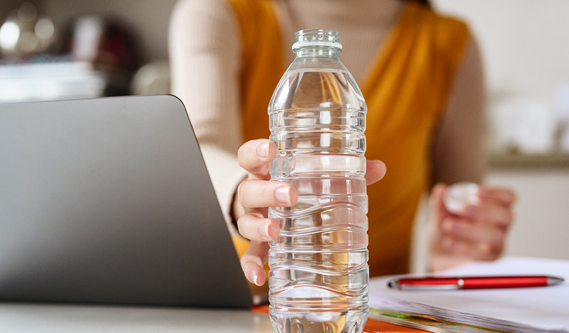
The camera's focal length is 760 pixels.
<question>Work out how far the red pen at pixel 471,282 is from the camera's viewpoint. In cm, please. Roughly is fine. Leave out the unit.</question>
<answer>57</answer>
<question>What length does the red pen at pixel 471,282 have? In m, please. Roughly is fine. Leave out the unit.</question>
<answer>0.13</answer>
